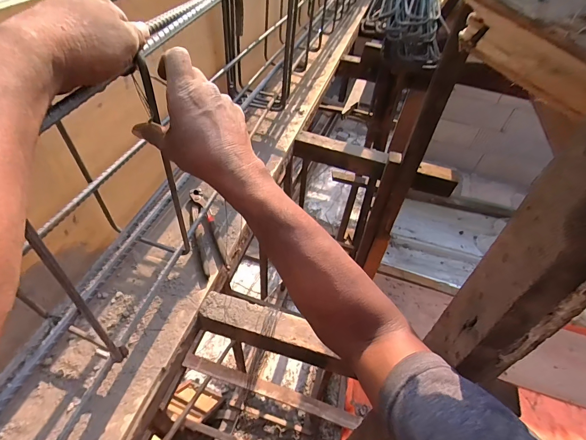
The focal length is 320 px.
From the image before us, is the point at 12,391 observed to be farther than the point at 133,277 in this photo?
No

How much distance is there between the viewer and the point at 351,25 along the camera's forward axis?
59.05 inches

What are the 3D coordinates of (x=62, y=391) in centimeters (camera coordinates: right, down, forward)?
(-32.4, 24.1, 44.8)

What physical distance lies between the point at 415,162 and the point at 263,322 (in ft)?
1.670

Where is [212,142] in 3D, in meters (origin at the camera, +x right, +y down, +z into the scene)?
(-0.075, -0.073, 0.298)

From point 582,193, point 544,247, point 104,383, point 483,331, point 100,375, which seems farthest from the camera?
point 104,383

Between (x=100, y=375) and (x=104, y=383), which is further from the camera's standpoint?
(x=104, y=383)

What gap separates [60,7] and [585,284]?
1.280 feet

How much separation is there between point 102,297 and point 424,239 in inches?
75.26

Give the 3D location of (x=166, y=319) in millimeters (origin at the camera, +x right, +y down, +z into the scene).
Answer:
(-208, 164, 523)

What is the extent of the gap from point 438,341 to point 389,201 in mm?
575

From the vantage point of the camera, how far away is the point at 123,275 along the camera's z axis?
1.879 feet

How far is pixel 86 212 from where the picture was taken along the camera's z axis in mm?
521

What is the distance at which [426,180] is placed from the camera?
0.860 metres

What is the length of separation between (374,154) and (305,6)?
2.250 feet

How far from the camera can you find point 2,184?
0.512ft

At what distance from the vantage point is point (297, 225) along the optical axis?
323 millimetres

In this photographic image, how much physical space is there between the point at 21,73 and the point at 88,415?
44.4cm

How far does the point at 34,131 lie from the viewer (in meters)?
0.193

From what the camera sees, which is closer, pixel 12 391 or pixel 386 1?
pixel 12 391

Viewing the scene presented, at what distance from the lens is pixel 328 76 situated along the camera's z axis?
1153 millimetres

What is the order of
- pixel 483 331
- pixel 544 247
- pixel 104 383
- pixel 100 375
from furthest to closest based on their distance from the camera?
pixel 104 383 → pixel 100 375 → pixel 483 331 → pixel 544 247

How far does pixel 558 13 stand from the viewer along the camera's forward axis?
201mm
